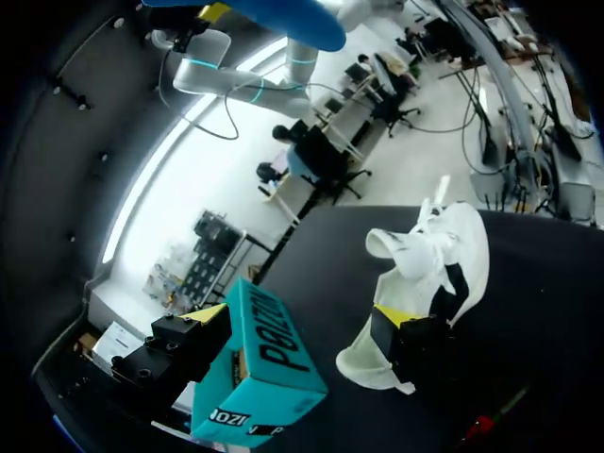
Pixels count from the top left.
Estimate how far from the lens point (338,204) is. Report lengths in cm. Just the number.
258
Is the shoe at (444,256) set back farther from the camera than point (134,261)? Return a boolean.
False
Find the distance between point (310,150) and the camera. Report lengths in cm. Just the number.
203
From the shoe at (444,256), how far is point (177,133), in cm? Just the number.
329
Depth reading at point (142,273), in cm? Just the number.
256
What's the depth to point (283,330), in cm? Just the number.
41
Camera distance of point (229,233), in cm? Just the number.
259
